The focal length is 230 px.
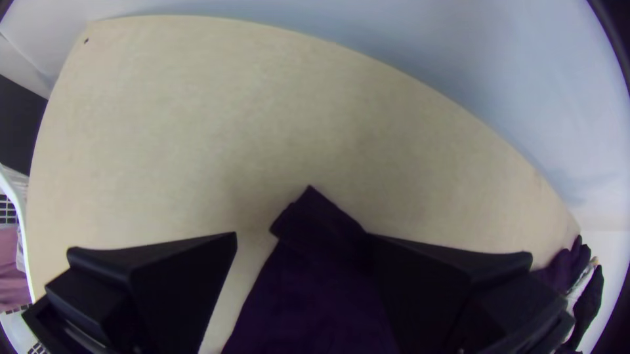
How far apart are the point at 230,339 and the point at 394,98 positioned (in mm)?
207

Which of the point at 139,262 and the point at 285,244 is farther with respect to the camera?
the point at 285,244

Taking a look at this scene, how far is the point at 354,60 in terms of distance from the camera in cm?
14.5

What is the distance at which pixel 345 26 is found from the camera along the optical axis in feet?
0.467

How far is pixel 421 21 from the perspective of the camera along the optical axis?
4.51 inches

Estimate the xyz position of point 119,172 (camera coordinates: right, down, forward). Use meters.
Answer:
(-0.124, -0.006, 0.120)

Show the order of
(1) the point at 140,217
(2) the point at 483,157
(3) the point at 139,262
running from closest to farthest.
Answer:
(3) the point at 139,262
(1) the point at 140,217
(2) the point at 483,157

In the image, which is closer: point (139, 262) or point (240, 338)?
point (139, 262)

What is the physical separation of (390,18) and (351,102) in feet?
0.244

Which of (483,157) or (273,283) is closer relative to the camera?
(273,283)

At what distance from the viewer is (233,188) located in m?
0.130

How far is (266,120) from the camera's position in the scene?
0.441 feet

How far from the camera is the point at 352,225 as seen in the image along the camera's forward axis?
0.134 metres

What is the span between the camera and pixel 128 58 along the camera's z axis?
12.3 cm

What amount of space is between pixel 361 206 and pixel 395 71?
10.8 centimetres

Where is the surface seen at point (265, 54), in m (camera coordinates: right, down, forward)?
(-0.023, -0.087, 0.137)

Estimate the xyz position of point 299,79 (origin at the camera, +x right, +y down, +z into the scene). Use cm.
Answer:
(0.0, -6.7, 13.9)

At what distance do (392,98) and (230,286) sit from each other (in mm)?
169

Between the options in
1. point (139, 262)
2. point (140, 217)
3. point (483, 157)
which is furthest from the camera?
point (483, 157)

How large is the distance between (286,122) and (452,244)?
0.159 meters

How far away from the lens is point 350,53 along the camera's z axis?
145 millimetres

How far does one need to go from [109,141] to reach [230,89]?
0.326ft

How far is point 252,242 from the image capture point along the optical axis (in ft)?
0.425
